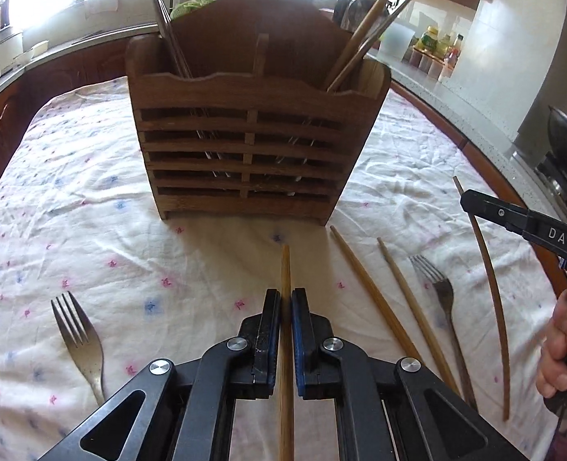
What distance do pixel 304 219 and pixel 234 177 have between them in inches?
2.85

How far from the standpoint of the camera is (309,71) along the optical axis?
158 millimetres

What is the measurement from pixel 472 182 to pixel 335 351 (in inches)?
16.36

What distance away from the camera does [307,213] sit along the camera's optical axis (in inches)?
7.99

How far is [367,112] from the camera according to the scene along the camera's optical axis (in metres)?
0.135

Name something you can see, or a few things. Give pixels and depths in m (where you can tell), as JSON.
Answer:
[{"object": "fork", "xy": [442, 290], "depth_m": 0.194}, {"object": "wooden slatted utensil holder", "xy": [249, 127], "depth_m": 0.137}, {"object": "wooden chopstick", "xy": [286, 262]}]

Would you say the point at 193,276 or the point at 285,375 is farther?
the point at 193,276

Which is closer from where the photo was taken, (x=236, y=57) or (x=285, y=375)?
(x=285, y=375)

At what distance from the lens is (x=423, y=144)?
0.373 meters

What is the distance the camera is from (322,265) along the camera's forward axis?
189 mm

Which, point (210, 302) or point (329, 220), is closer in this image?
point (210, 302)

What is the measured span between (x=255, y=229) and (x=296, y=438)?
15.3 cm

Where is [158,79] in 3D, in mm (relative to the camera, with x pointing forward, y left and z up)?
(104, 66, 80)

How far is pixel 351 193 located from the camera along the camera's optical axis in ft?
0.814

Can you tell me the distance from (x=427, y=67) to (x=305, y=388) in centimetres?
117.0

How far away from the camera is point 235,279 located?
0.169m

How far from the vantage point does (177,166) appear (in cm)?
15.2

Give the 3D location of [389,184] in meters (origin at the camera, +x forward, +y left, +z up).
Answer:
(0.272, -0.123, 0.053)
